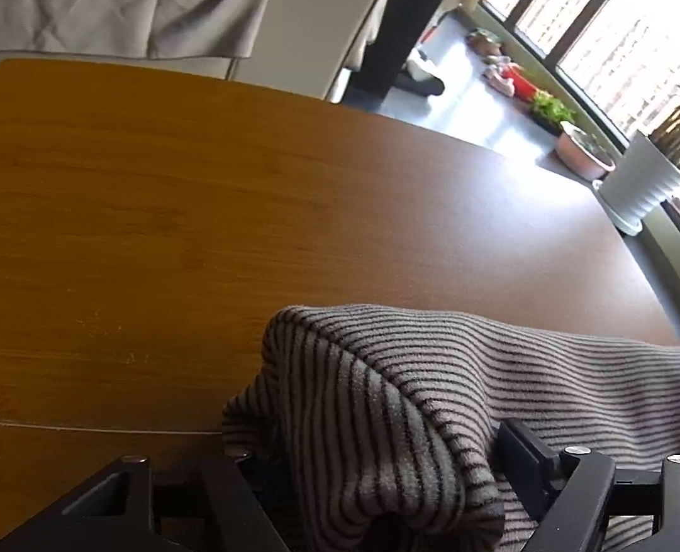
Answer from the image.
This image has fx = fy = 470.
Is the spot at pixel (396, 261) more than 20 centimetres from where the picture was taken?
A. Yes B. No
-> A
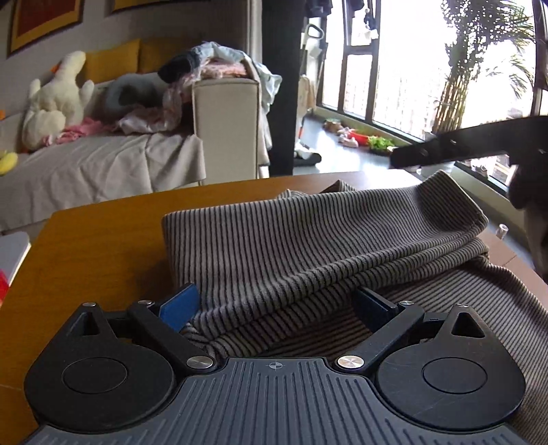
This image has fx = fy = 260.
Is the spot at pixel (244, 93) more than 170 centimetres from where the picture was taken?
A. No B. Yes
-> A
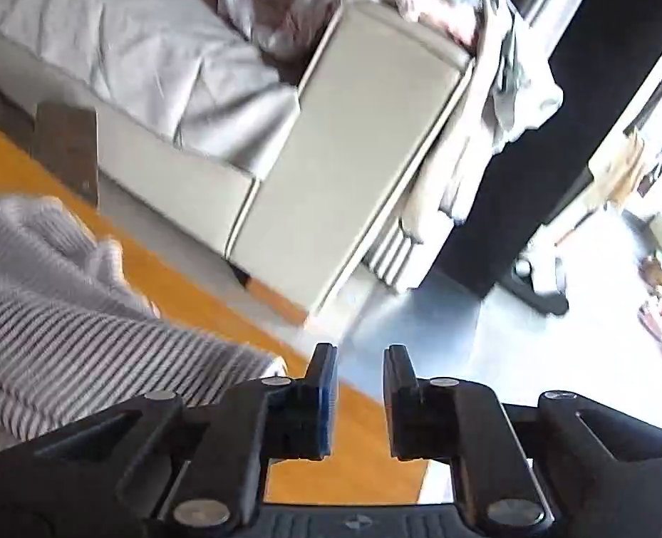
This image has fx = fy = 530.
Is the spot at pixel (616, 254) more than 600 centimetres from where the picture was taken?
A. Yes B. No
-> B
